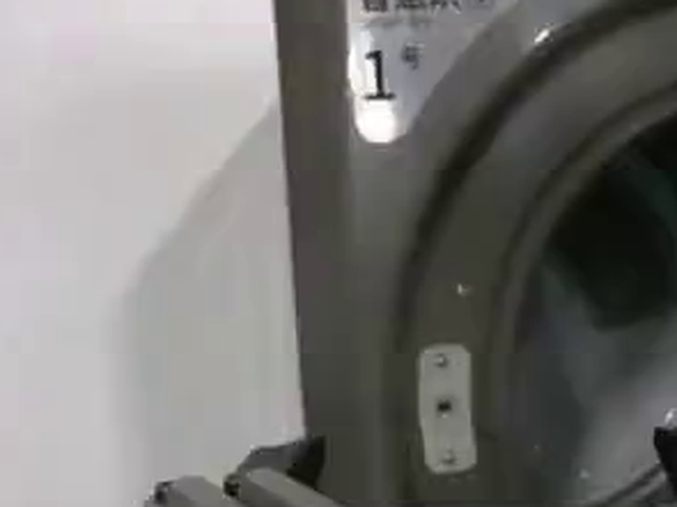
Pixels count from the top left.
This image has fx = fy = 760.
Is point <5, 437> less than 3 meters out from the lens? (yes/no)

yes

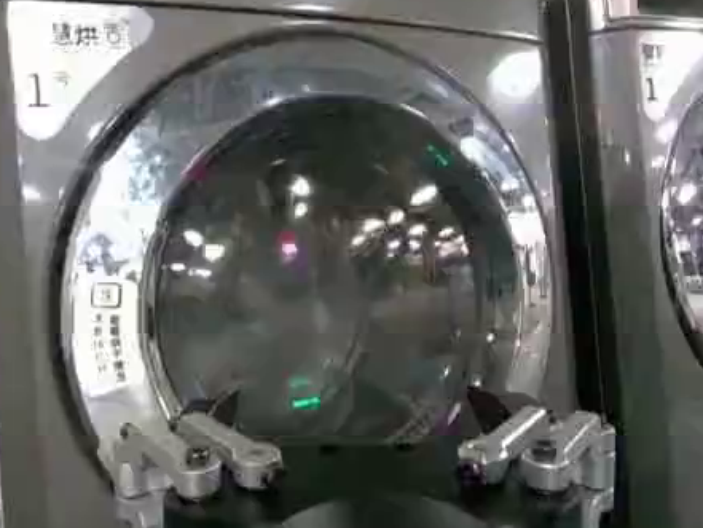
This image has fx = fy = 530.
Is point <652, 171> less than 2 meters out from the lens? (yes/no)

yes

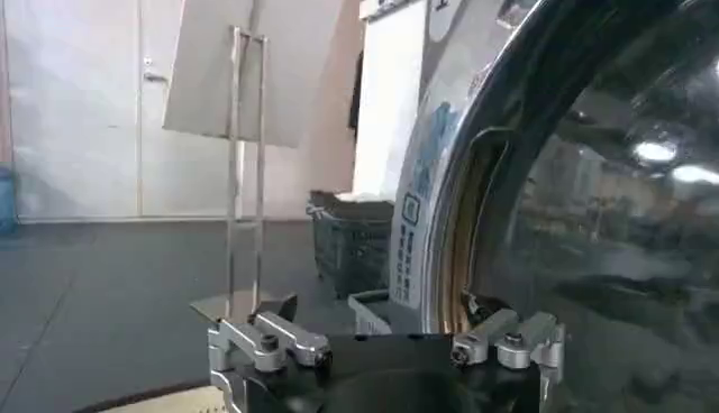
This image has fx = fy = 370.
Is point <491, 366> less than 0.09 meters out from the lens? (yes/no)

no

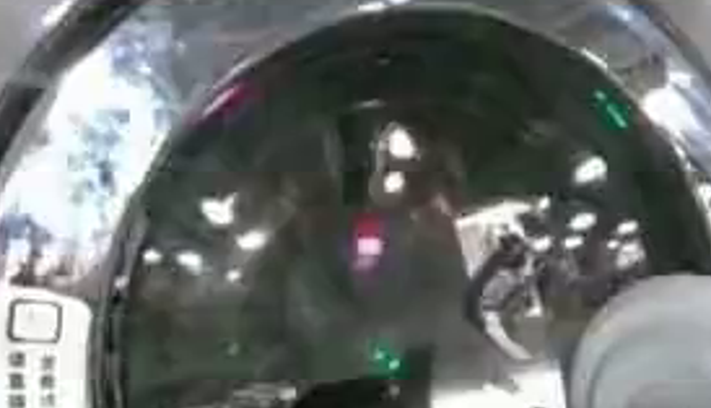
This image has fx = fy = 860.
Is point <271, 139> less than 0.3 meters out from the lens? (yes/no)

no

